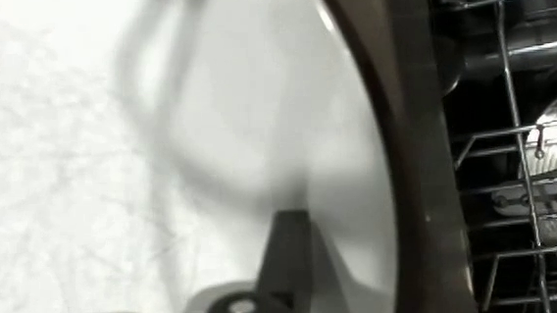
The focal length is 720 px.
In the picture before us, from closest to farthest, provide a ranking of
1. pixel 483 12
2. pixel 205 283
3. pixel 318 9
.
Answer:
pixel 318 9
pixel 205 283
pixel 483 12

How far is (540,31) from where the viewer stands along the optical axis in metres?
0.419

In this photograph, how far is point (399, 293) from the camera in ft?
0.539

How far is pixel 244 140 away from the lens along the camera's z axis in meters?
0.162

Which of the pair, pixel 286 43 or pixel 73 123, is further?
pixel 73 123

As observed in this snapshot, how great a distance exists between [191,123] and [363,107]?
0.041m

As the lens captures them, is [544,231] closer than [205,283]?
No

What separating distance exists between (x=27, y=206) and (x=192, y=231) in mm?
45

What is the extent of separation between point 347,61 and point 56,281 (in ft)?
0.310

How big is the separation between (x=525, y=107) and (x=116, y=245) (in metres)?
0.327

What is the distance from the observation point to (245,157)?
0.536ft

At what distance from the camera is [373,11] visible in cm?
15.6

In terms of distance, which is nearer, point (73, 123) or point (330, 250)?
point (330, 250)

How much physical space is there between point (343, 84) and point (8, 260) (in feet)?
0.329

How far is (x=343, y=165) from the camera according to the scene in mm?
154

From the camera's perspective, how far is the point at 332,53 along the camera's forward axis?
151 mm

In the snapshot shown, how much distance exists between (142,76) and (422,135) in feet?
0.215

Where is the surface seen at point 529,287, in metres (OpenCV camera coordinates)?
(0.166, 0.088, 0.460)

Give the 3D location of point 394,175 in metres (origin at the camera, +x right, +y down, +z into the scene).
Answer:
(0.026, 0.004, 0.159)

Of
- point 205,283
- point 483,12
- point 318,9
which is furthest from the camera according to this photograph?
point 483,12

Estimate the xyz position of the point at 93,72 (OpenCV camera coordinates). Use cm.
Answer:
(-4.2, -1.9, 17.4)

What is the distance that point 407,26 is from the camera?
0.167m

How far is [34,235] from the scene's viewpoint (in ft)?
0.620
